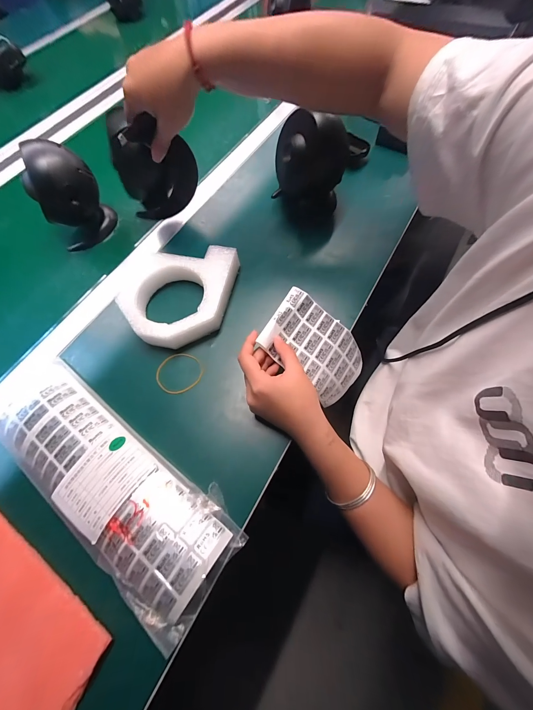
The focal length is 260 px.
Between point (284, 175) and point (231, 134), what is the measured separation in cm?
26.9

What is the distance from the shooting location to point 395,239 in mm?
430

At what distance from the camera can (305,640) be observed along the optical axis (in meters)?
1.162

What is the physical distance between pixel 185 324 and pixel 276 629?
1535 mm

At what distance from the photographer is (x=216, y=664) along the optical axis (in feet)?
3.523

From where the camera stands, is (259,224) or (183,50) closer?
(183,50)

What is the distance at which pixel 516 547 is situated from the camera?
0.175m

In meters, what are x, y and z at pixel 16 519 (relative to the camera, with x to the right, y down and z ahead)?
(-0.287, 0.190, 0.305)

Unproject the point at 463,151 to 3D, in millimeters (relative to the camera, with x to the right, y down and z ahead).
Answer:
(170, -176, 229)

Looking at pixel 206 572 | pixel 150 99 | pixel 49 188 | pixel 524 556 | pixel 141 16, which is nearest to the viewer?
pixel 524 556

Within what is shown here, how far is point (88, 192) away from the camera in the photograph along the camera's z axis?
434 millimetres

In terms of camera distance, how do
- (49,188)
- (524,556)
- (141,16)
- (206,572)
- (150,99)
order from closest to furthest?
1. (524,556)
2. (206,572)
3. (150,99)
4. (49,188)
5. (141,16)

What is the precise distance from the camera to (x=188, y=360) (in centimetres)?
37.2

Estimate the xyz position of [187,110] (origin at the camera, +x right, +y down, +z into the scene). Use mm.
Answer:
(-88, -273, 295)

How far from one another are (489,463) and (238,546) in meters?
0.241

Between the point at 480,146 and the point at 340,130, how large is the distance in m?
0.222

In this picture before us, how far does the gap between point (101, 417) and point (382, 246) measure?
48.0 centimetres

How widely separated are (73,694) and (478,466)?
0.399 meters

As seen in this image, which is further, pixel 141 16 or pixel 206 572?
pixel 141 16

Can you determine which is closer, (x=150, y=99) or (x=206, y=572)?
(x=206, y=572)

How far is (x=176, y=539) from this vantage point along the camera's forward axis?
264 millimetres

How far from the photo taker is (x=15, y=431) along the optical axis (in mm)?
324

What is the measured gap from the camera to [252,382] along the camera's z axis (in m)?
0.283
